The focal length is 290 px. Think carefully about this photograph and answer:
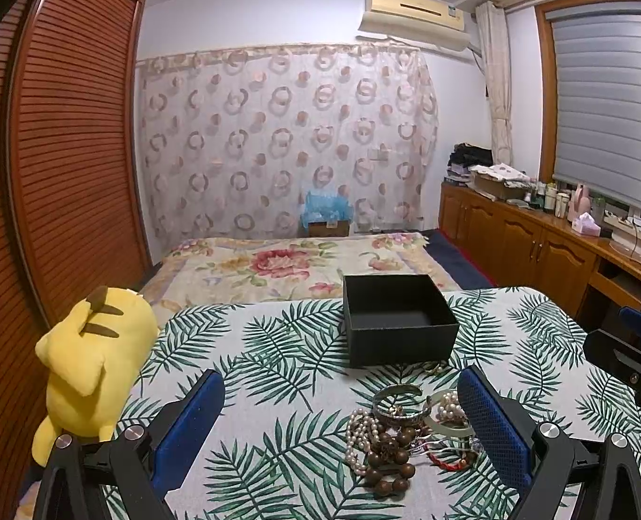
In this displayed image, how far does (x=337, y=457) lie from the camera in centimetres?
21.4

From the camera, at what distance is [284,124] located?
1.977 metres

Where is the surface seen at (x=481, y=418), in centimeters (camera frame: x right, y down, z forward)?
(5.6, 5.4, 7.8)

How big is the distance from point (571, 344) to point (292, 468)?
17.14 inches

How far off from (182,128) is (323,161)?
111.5cm

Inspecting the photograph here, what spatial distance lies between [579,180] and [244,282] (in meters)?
2.072

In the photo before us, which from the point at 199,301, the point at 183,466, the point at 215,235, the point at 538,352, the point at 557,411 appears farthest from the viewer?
the point at 215,235

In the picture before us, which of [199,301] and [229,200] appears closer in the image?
[199,301]

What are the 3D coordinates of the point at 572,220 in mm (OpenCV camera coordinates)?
(1425, -276, 1188)

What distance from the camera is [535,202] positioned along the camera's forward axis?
4.920 feet

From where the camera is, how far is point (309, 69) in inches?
71.94

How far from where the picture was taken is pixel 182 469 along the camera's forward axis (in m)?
0.064

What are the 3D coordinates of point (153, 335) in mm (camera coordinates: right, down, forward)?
(-422, 178, 623)

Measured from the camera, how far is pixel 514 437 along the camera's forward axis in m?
0.057

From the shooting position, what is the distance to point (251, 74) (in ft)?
5.857

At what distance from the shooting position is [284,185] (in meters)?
2.150

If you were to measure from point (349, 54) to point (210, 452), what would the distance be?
238.5 cm

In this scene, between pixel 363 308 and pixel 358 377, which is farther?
pixel 363 308

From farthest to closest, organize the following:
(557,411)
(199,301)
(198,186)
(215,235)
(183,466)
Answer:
1. (215,235)
2. (198,186)
3. (199,301)
4. (557,411)
5. (183,466)

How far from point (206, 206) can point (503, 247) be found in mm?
2120

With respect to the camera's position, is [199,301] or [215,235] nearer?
[199,301]

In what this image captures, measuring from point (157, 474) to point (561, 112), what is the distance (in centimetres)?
237.2

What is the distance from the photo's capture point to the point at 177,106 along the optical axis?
1.778 metres
